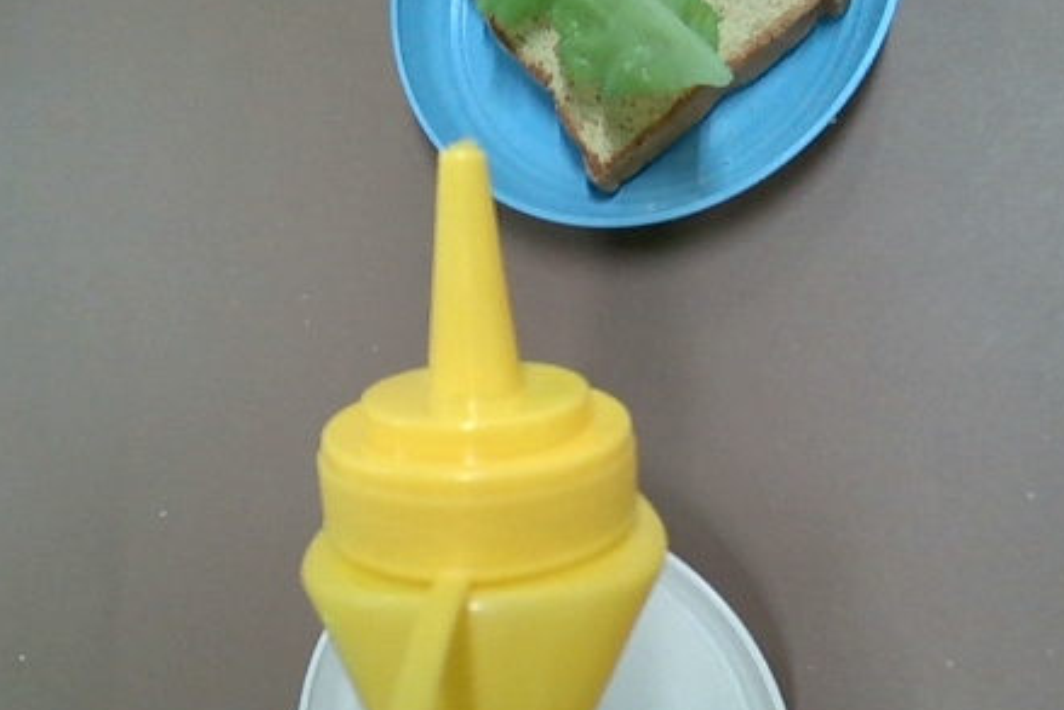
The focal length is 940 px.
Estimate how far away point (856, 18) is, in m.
0.331
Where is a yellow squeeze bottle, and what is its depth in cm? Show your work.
Position in the image: (485, 556)
Edges: (303, 566), (637, 611)
Apparent size = √((637 - 303)² + (611 - 566)²) = 337 px
Actual size ≈ 3.8 cm
Distance from the camera = focal length × actual size / apparent size = 940 × 3.8 / 337 = 10.6 cm
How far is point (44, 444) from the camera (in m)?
0.456
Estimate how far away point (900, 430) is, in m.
0.336
